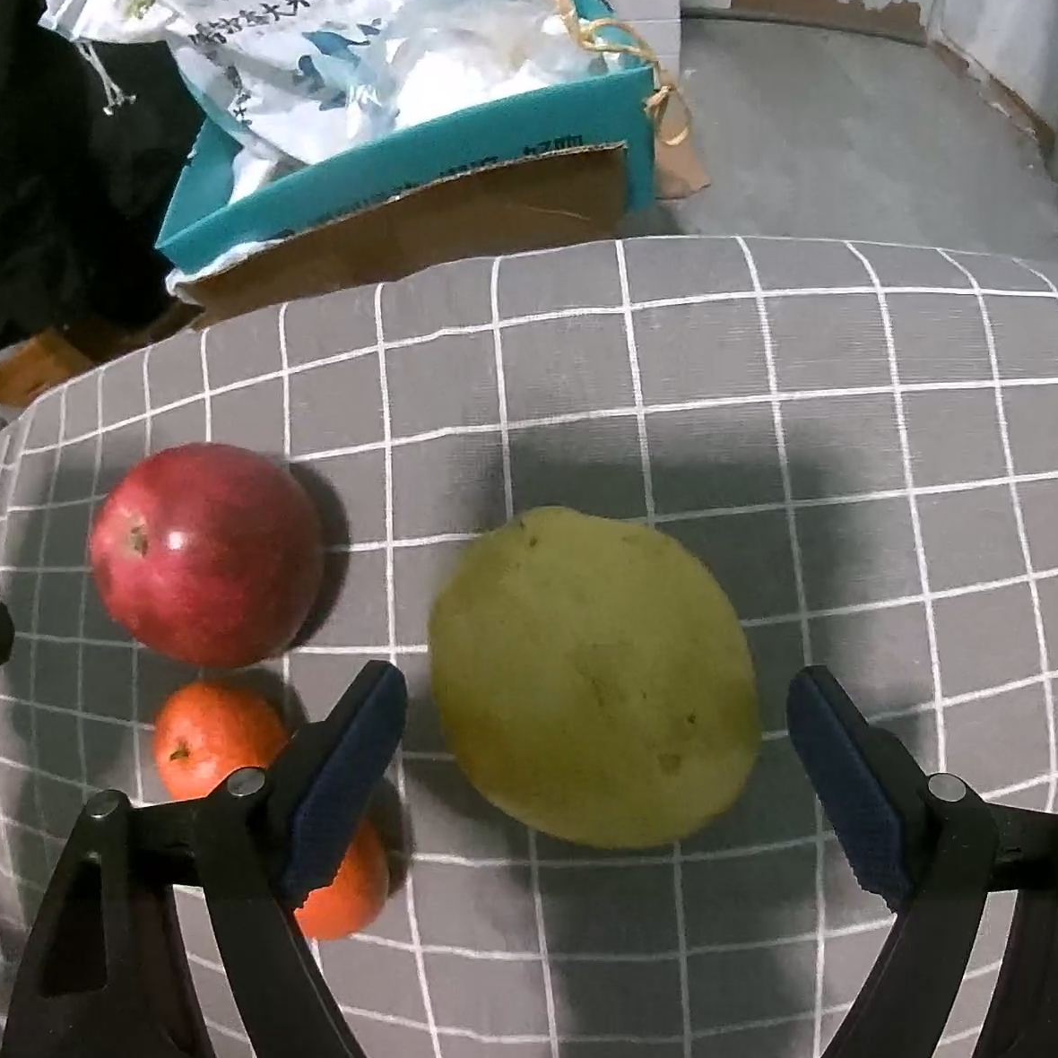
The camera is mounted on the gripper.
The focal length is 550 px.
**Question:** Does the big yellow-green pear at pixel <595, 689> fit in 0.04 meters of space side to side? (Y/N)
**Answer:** N

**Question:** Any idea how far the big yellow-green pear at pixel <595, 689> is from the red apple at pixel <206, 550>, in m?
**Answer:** Around 0.102 meters, point to point.

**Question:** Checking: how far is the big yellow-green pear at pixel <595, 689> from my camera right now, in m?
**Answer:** 0.090 meters from the camera.

